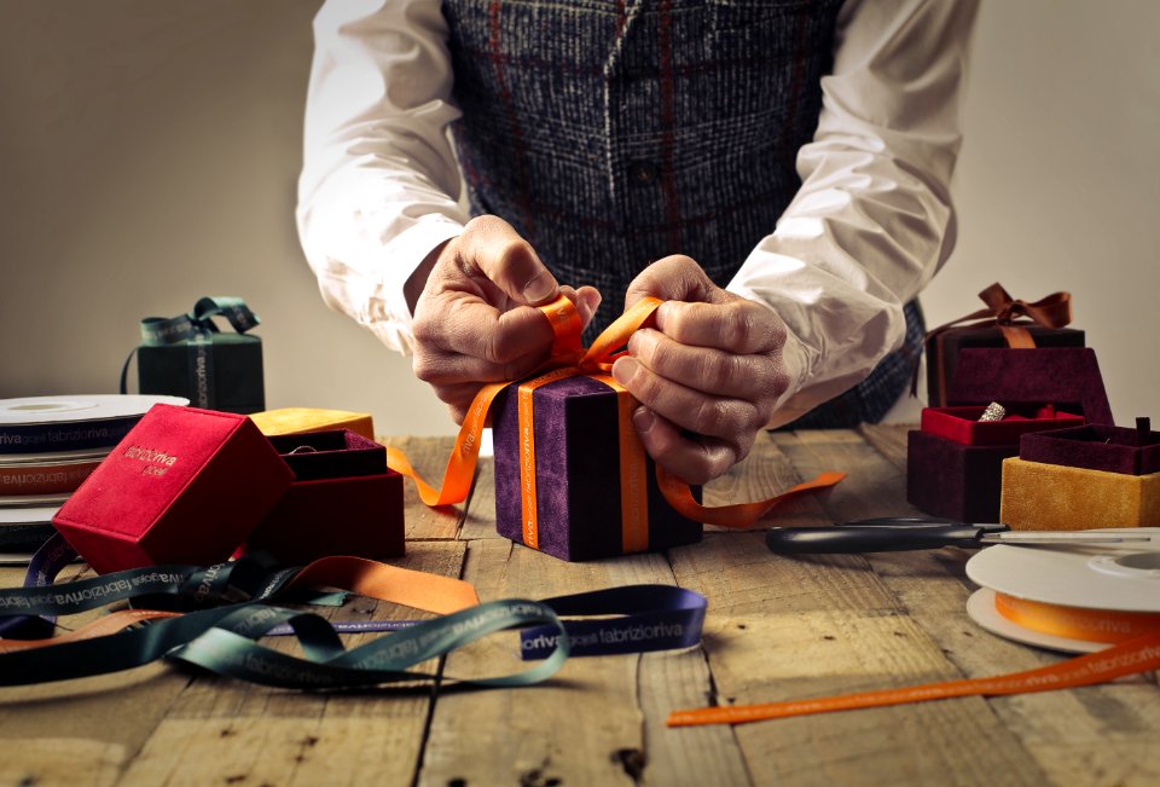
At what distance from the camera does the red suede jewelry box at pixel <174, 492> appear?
about 70.3 cm

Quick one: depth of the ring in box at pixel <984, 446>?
about 80.2 cm

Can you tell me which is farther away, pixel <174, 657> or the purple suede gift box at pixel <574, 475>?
the purple suede gift box at pixel <574, 475>

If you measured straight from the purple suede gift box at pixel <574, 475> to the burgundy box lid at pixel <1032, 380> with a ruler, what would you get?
about 24.9 cm

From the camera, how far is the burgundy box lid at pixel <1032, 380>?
about 85.1 cm

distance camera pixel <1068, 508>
about 74.6 cm

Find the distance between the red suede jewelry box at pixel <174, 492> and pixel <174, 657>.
about 9.8 cm

